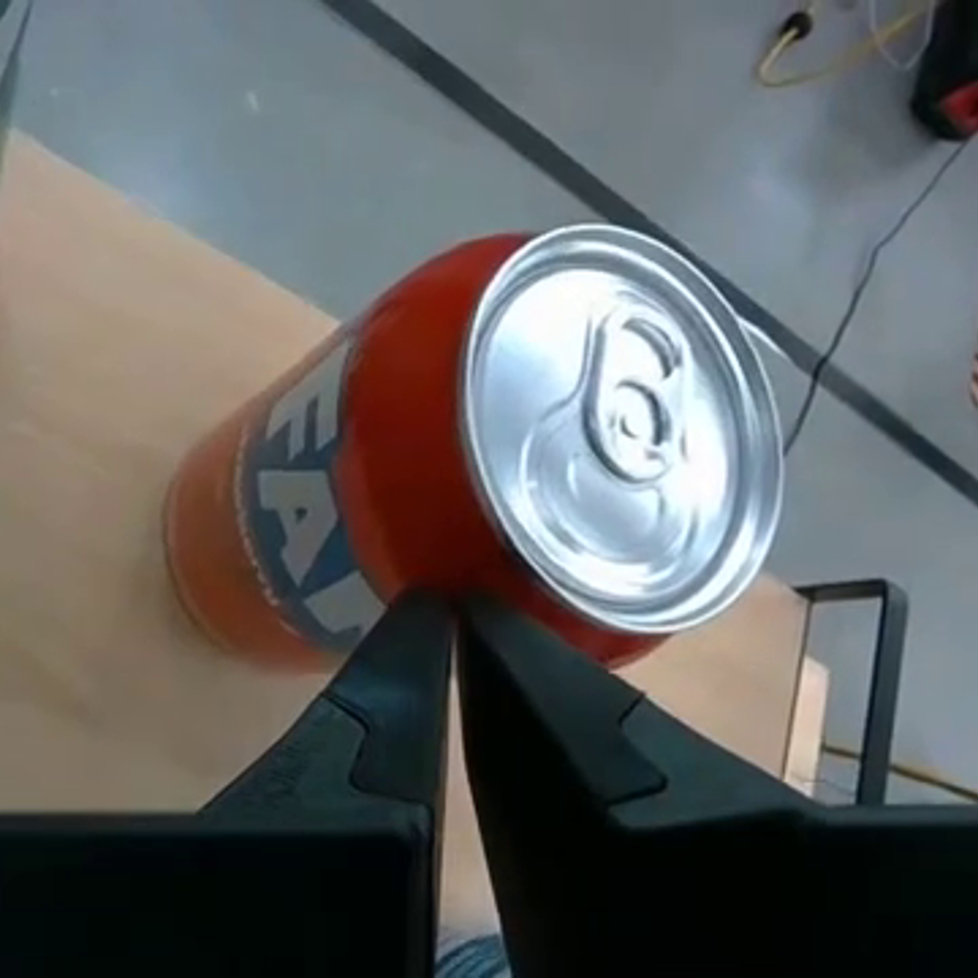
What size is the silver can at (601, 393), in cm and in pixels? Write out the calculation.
Actual size ~ 5.4 cm
Edges: (527, 246), (712, 615)
Apparent size = sqrt((712 - 527)**2 + (615 - 246)**2) = 413 px
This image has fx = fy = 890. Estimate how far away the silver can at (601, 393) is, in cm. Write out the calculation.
Distance = focal length * actual size / apparent size = 890 * 5.4 / 413 = 11.6 cm
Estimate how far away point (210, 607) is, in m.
0.190
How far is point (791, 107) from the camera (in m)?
2.042
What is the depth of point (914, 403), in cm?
204.7
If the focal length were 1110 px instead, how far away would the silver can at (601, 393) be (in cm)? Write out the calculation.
Distance = focal length * actual size / apparent size = 1110 * 5.4 / 413 = 14.5 cm
